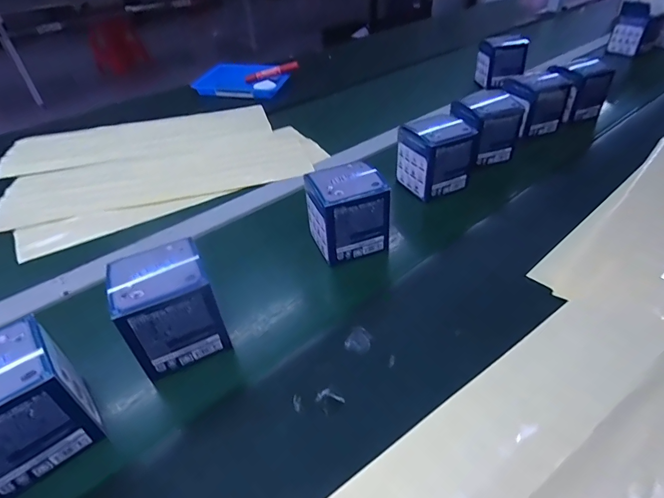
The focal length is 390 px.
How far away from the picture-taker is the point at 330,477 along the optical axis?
31.9 cm

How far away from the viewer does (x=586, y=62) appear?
74.9 centimetres

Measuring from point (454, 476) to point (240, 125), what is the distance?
702 mm

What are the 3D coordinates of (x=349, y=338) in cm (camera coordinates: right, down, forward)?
(1.7, 9.0, 39.4)

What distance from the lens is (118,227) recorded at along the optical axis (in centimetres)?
57.2

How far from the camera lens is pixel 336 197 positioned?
1.445 ft

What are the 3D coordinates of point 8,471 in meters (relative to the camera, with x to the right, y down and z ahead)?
(-0.241, 0.166, 0.292)

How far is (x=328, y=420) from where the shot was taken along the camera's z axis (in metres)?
0.338

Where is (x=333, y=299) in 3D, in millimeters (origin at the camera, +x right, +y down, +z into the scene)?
(3, 70, 539)

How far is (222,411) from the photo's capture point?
0.356 m

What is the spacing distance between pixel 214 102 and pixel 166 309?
0.757 metres

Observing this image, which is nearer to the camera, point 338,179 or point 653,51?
point 338,179

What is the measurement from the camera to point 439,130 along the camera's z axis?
53.8 cm

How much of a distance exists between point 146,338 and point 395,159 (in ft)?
1.440

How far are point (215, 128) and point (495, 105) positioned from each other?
51.6 cm

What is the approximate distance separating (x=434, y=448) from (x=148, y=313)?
10.07 inches

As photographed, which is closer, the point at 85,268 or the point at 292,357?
the point at 292,357

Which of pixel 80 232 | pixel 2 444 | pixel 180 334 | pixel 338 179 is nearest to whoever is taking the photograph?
pixel 2 444

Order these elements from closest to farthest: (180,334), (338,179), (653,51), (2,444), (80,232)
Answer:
(2,444) < (180,334) < (338,179) < (80,232) < (653,51)

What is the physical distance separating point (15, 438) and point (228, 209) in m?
0.368

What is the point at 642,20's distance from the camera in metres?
0.981

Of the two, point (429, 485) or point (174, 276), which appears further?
point (174, 276)

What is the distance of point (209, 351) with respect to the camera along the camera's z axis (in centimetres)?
38.5
